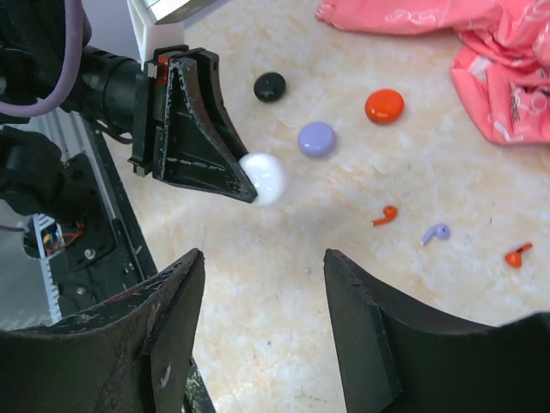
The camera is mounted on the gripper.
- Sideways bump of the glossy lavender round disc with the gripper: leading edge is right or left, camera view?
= right
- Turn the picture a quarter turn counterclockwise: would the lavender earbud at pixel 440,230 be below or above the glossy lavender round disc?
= above
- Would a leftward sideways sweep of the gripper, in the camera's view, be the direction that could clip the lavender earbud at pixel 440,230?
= no
